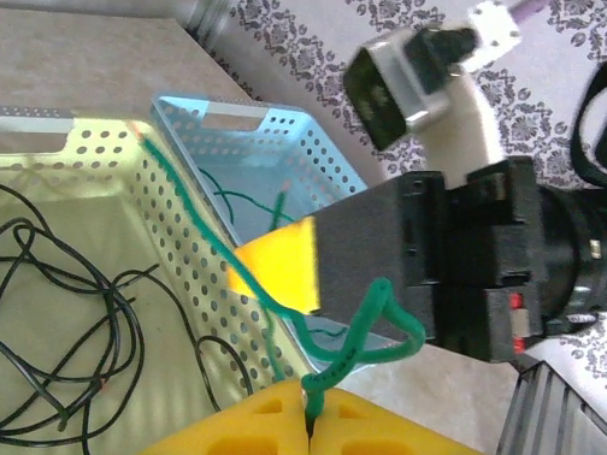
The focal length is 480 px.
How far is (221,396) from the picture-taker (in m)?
0.349

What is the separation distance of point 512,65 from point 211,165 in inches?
15.04

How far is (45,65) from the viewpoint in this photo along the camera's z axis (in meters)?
0.496

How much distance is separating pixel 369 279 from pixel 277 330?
0.169m

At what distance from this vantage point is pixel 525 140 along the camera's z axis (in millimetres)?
592

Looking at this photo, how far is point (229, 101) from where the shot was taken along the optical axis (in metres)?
0.481

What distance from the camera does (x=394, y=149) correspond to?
0.686 meters

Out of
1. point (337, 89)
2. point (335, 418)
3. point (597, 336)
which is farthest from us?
point (337, 89)

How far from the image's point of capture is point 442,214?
0.575ft

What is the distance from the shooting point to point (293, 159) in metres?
0.584

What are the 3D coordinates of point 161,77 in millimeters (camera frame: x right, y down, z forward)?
(-178, -188, 599)

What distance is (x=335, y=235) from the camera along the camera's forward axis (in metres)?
0.165

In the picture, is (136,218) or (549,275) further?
(136,218)

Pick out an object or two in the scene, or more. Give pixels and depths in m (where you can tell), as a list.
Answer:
- blue basket (290, 140): 0.575 m
- black cables (37, 308)
- green cable (384, 297)

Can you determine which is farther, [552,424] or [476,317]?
[552,424]

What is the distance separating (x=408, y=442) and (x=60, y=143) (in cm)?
35.6

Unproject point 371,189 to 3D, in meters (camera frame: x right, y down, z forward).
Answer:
(0.024, -0.013, 0.169)

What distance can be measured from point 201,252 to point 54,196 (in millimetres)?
134
